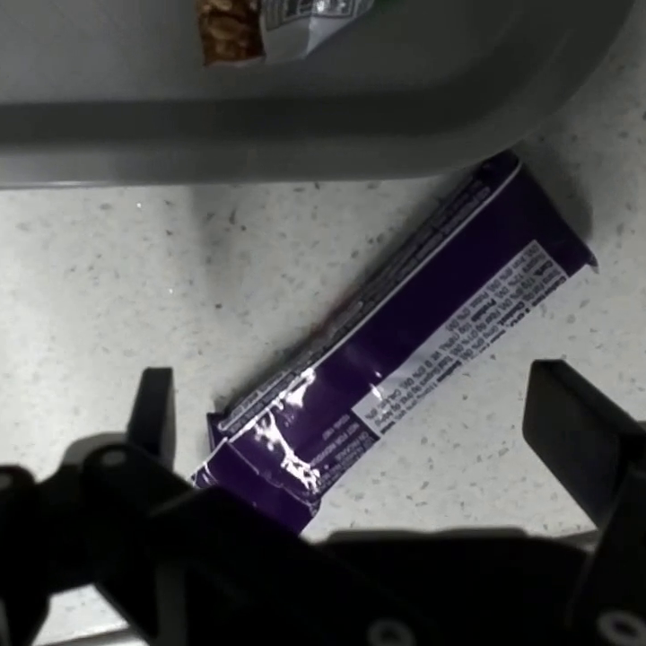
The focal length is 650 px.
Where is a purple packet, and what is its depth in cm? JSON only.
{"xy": [409, 333], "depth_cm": 18.7}
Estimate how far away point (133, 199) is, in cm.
18.9
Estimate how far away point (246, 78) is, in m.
0.175
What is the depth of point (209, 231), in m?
0.193
